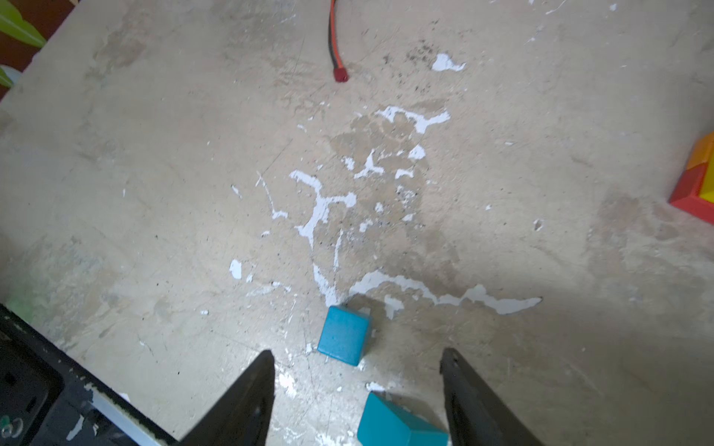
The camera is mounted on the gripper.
Query: If a waterline drawn on the image rose steadily from its bottom edge, which of the blue cube at pixel [344, 335] or the teal block at pixel [398, 425] would it reach first?
Result: The teal block
Query: Cutting away the image from the top down, is the blue cube at pixel [344, 335] gone before the teal block at pixel [398, 425]?
Result: Yes
